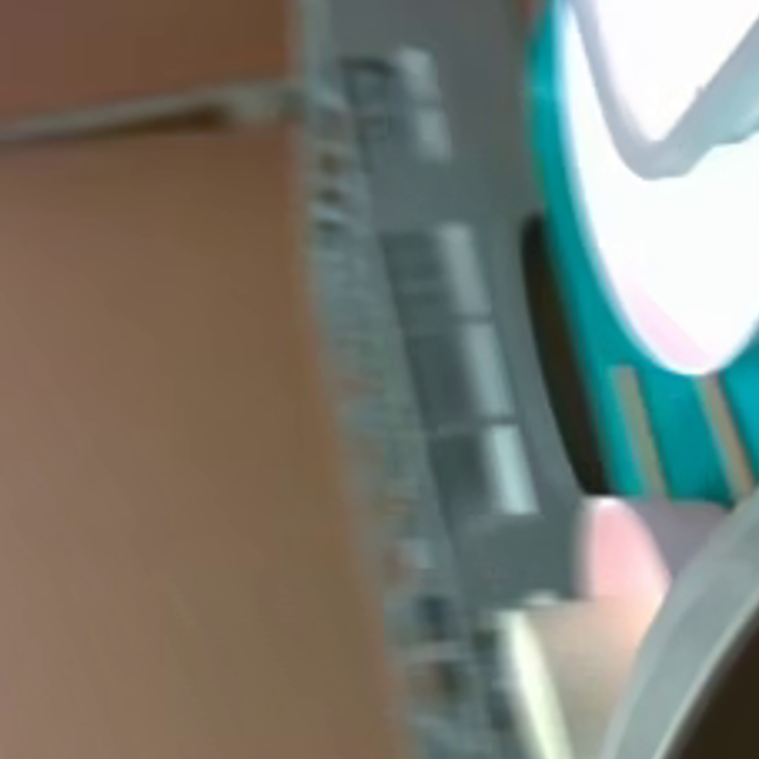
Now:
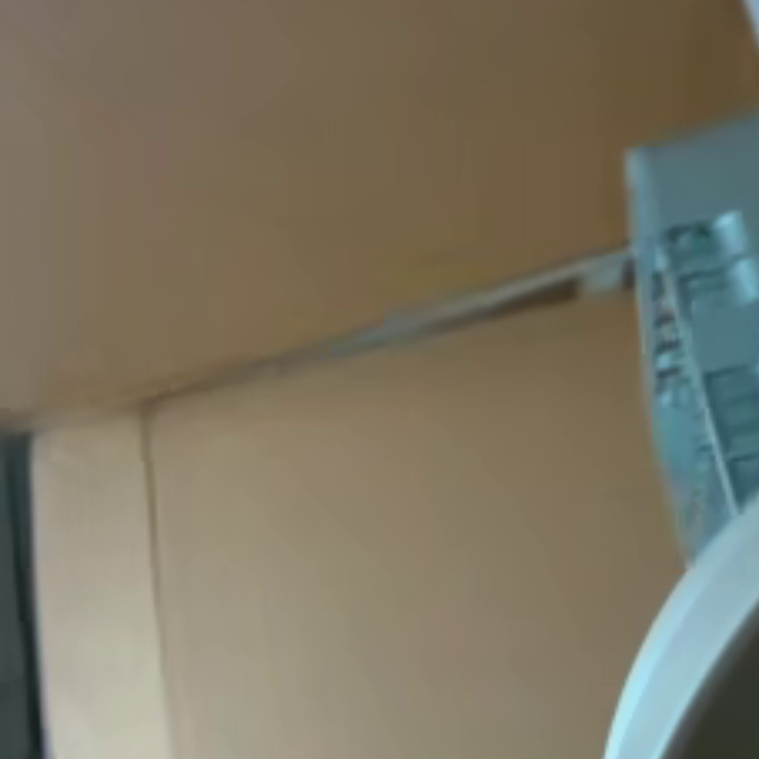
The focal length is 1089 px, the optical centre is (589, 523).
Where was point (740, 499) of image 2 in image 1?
[423, 390]
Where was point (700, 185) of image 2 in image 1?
[378, 9]
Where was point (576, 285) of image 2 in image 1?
[222, 113]
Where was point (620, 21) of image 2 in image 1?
out of view
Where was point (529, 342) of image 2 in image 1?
[163, 171]
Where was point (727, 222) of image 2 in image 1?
[413, 61]
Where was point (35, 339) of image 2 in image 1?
out of view
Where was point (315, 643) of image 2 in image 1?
out of view
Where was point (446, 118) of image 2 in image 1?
out of view
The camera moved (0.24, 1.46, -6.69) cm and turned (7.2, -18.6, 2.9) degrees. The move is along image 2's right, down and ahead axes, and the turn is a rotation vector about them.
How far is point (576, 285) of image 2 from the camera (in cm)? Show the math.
Same point in image 1: (222, 113)
Lens distortion: small
Corrected for the turn = (222, 113) rotated by (-7.2, 18.6, -2.9) degrees = (580, 290)
Parallax in y = 290 - 285 = 5 px, too small to triangulate
Depth by eye ~ 107.1 cm
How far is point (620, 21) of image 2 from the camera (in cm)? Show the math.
Same point in image 1: out of view, so can't triangulate
Depth by eye ~ 70.9 cm
